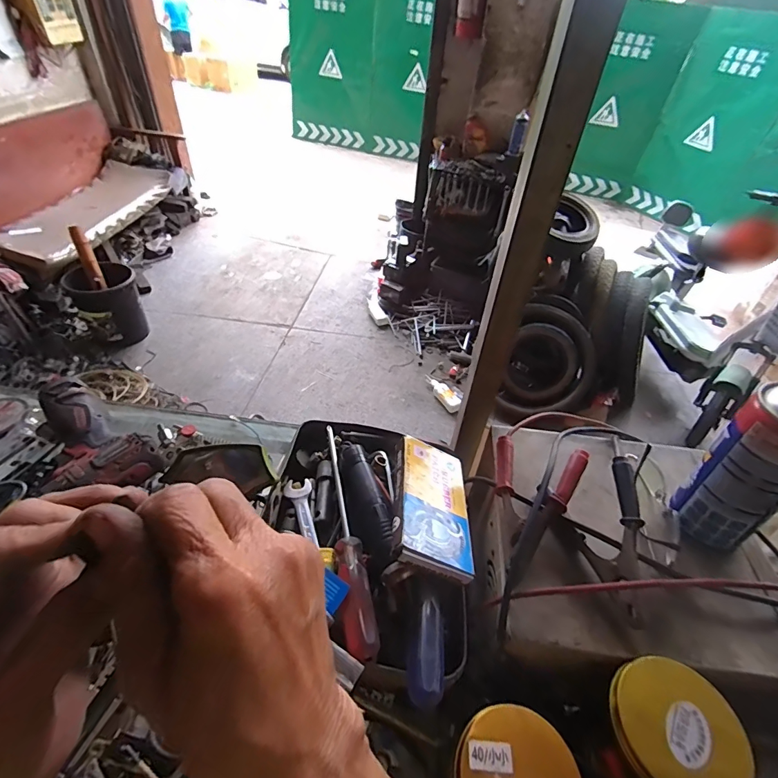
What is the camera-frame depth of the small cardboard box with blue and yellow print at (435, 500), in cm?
39.6
